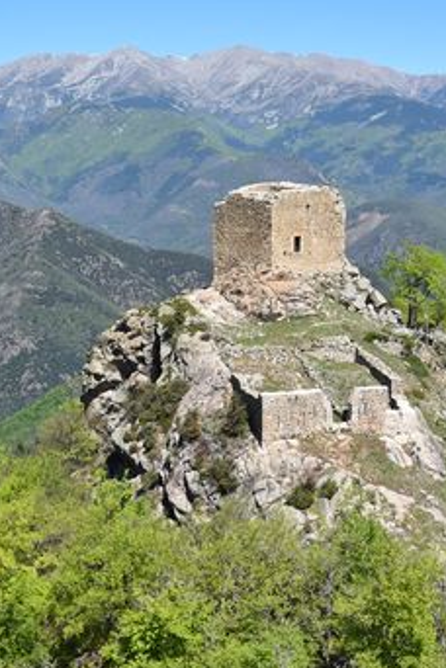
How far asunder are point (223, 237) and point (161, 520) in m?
23.3

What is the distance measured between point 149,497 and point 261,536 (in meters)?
15.8

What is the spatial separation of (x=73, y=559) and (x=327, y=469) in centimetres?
1573

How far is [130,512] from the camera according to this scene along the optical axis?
45436 mm

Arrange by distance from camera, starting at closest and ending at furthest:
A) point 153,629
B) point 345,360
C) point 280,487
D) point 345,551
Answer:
point 153,629 < point 345,551 < point 280,487 < point 345,360

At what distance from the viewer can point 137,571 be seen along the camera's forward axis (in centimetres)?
3454

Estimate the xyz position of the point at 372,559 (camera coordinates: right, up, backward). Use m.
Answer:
(5.41, -8.19, -35.64)

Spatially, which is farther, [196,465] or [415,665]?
[196,465]

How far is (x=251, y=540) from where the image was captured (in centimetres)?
3832

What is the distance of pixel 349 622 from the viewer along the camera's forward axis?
3312 centimetres

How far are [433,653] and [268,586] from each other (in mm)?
6391

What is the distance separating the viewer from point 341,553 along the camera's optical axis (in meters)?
37.2

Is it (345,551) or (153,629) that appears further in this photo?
(345,551)

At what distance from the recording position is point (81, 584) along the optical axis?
35.1 meters

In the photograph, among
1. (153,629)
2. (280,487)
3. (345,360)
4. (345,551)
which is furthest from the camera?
(345,360)

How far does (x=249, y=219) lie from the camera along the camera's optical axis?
64008 millimetres

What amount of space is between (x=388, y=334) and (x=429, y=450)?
14216 mm

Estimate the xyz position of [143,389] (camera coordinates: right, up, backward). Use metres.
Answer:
(-4.98, -3.58, -64.34)

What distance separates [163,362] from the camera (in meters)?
63.3

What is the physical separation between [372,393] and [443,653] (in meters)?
20.9

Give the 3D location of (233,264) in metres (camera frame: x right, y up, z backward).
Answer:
(0.74, 4.42, -65.59)

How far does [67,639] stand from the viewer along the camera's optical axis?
3489 cm

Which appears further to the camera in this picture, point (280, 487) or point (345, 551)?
point (280, 487)
